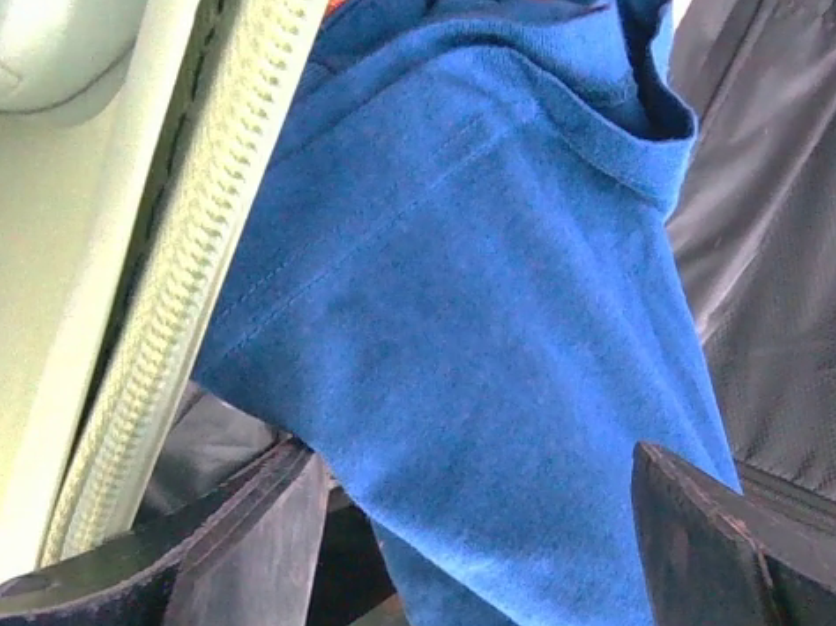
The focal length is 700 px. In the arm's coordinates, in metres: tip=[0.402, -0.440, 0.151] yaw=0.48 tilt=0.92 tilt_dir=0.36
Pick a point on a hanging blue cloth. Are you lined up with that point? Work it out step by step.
Hanging blue cloth: at (475, 334)
Spot straight below the gripper: (476, 455)
Error right in the picture ≈ 0.021 m
Error up in the picture ≈ 0.008 m
Picture right, in the arm's axes = (cos(yaw), sin(yaw)) = (cos(0.48), sin(0.48)) = (0.887, 0.462)
Picture up, in the arm's axes = (-sin(yaw), cos(yaw)) = (-0.462, 0.887)
Move = error right × picture right + error up × picture up = 0.021 × (0.887, 0.462) + 0.008 × (-0.462, 0.887) = (0.015, 0.017) m
Goal = tip + move = (0.402, -0.440) + (0.015, 0.017) = (0.417, -0.423) m
Length of the move = √(0.015² + 0.017²) = 0.023 m
Lined up (within 0.02 m)? 0.023 ≥ 0.02, so no
